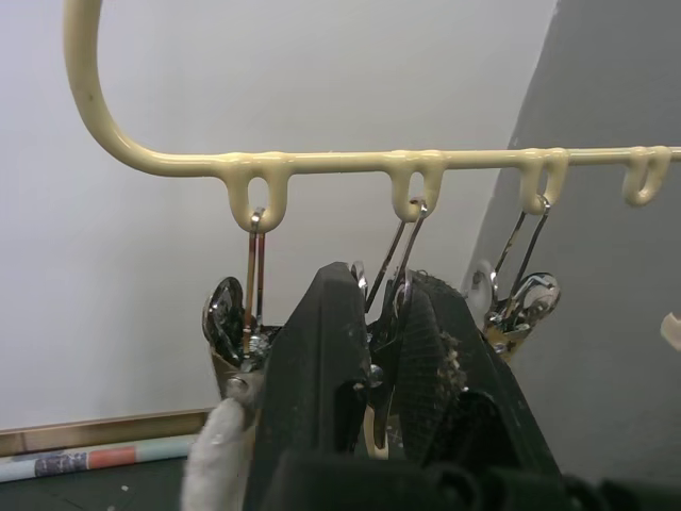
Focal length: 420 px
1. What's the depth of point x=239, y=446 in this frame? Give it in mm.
83
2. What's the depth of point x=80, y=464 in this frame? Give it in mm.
872
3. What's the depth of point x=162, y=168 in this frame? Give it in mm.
90
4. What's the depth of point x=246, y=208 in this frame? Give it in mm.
98
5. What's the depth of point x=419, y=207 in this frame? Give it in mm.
95
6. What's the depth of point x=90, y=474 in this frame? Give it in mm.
875
